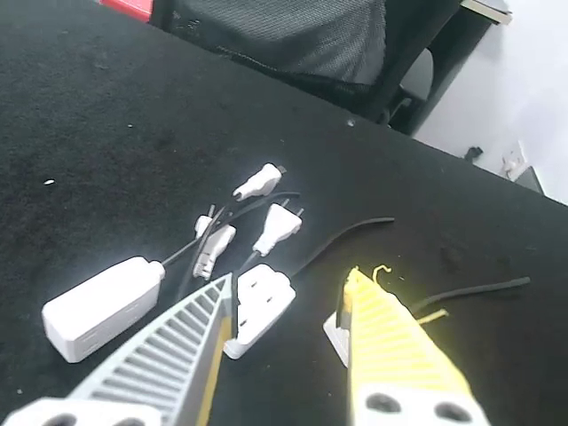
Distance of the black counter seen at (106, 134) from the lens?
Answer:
0.289 m
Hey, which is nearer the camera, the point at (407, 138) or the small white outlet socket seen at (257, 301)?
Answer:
The small white outlet socket seen at (257, 301)
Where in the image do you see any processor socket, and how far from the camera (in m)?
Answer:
I can't spot any processor socket.
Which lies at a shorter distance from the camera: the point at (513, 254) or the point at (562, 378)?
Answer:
The point at (562, 378)
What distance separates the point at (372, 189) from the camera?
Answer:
0.344 m
